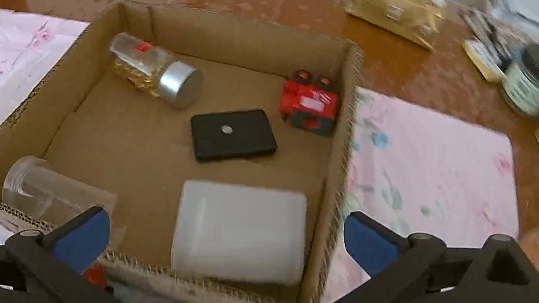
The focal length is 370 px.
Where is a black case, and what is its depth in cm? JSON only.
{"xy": [241, 133], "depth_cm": 31.0}
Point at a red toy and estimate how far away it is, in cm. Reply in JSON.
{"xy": [309, 103], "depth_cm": 30.9}
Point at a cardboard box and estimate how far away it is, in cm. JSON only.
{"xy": [100, 131], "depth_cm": 32.0}
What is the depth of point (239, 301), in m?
0.177
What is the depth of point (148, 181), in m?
0.290
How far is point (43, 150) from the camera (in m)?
0.299
